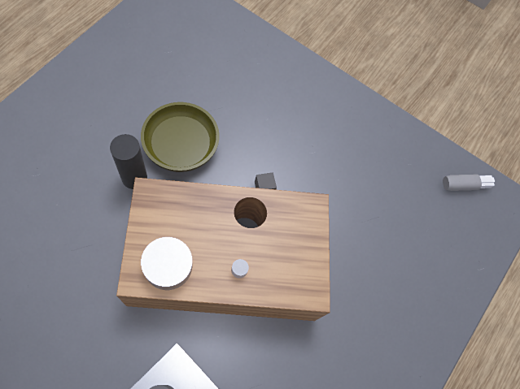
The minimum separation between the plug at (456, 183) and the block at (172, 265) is 14.4cm.
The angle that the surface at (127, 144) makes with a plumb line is 90°.
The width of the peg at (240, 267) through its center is 1.4cm.
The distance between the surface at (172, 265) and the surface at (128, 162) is 10.6cm.
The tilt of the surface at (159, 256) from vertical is 90°.
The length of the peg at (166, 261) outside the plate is 1.6cm.
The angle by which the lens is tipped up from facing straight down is 24°.
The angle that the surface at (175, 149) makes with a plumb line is 90°.
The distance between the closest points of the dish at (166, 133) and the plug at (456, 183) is 24.0cm.
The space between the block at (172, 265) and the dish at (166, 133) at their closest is 2.8cm.
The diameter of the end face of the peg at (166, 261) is 4.0cm.
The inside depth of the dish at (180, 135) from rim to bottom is 1.3cm.
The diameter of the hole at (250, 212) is 2.9cm.
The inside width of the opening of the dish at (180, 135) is 7.4cm.
